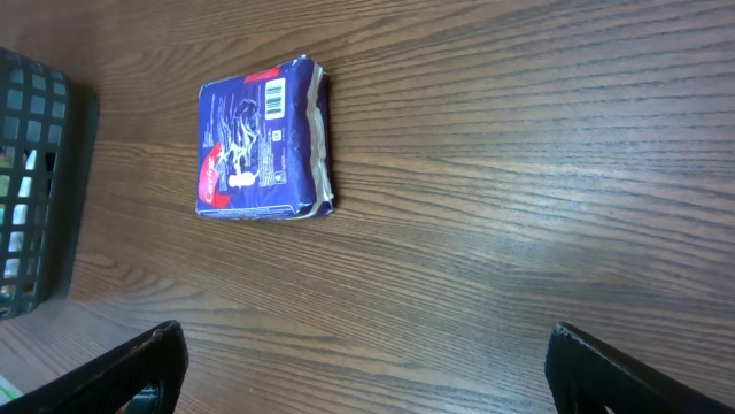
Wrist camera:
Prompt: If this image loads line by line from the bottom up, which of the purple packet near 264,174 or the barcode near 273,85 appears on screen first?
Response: The purple packet

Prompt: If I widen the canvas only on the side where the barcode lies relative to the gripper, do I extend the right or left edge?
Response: Left

